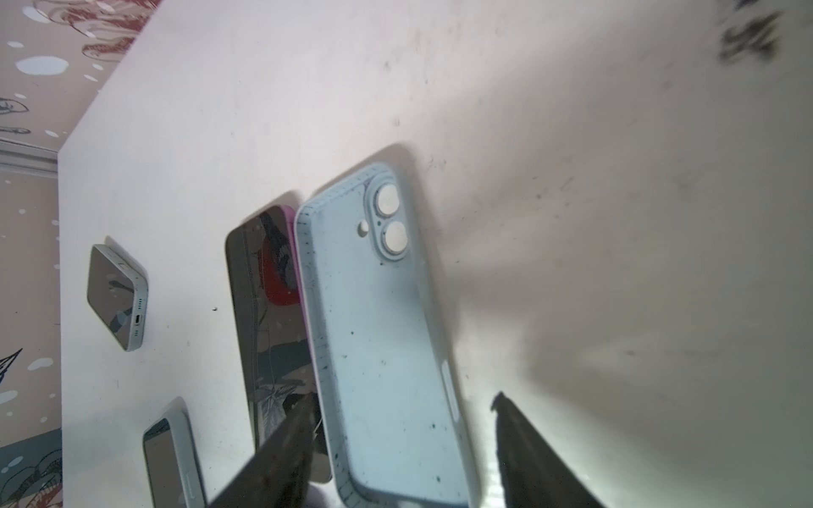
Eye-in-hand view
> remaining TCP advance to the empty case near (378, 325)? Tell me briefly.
About 0.047 m, forward only.
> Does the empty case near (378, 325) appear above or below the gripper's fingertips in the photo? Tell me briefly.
In the photo, the empty case near (378, 325) is above the gripper's fingertips.
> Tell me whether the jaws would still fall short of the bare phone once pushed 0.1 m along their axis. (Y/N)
N.
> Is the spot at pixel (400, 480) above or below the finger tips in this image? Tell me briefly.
In the image, the spot at pixel (400, 480) is below the finger tips.
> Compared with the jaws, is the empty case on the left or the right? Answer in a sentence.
That's left.
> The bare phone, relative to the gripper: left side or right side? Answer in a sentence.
For the bare phone, it's left.
